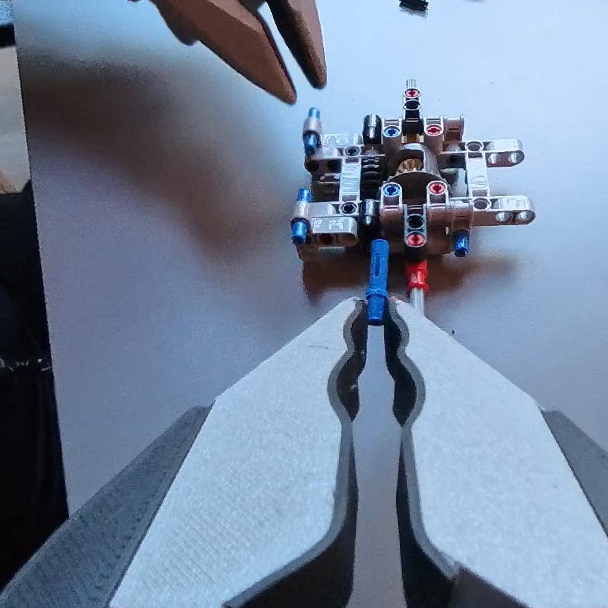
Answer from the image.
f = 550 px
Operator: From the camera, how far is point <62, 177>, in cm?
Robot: approx. 26.7 cm
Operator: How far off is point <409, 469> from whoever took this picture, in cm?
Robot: approx. 8.1 cm
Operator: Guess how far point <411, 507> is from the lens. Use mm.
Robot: approx. 74 mm
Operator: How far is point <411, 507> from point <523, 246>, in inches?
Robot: approx. 6.3 in
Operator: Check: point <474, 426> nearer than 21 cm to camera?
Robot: yes
